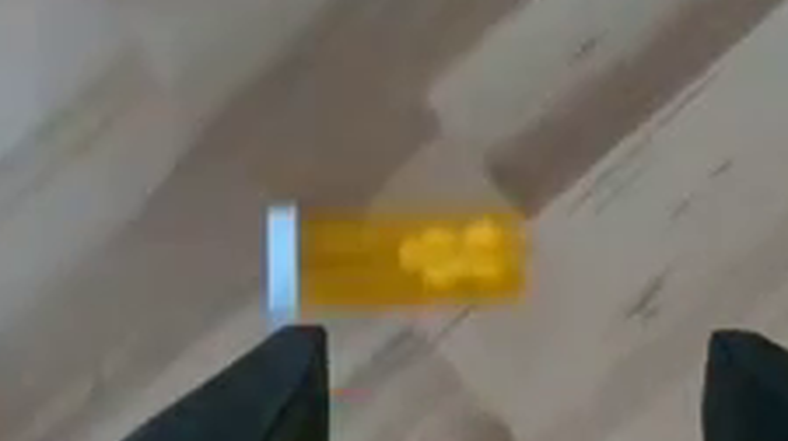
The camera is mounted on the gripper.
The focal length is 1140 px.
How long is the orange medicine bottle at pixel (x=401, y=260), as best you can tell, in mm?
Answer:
At full length, the orange medicine bottle at pixel (x=401, y=260) measures close to 67 mm.
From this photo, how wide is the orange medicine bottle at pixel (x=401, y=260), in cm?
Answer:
Width-wise, the orange medicine bottle at pixel (x=401, y=260) comes in at 2.6 cm.
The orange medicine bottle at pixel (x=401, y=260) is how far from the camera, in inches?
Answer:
In camera coordinates, the orange medicine bottle at pixel (x=401, y=260) has a depth of 11.6 in.
